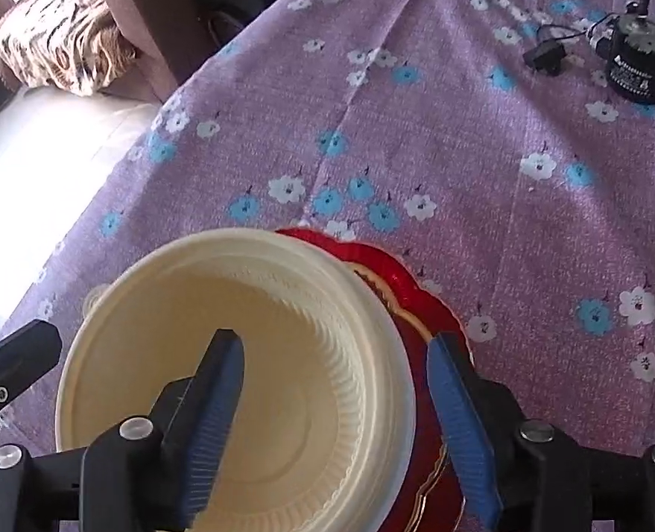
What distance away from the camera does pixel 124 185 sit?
35.6cm

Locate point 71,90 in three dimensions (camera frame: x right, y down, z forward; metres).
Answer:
(-1.133, -0.742, 1.673)

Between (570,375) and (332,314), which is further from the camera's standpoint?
(570,375)

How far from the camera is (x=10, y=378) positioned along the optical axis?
0.380 ft

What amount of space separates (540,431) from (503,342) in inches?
7.13

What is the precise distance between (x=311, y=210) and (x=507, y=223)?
13.1 centimetres

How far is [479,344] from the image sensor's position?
24.7 cm

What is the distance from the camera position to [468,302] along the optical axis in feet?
0.848

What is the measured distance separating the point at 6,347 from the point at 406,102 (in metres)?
0.314

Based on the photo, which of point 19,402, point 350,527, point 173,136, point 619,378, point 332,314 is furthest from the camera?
point 173,136

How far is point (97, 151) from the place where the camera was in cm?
159.1

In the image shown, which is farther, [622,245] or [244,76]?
[244,76]

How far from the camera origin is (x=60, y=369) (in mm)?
292

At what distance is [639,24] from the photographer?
0.834 ft

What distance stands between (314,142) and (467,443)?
0.285 m

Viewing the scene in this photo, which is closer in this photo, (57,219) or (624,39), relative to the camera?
(624,39)

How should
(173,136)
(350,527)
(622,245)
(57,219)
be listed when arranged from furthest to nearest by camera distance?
(57,219) > (173,136) > (622,245) > (350,527)

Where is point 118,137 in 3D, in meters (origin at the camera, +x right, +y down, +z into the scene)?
(-0.812, -0.482, 1.592)

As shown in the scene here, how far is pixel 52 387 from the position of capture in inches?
11.39

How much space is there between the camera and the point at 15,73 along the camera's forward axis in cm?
184.6

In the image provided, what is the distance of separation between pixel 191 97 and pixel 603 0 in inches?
16.67

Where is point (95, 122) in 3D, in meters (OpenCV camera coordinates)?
(-0.982, -0.581, 1.677)
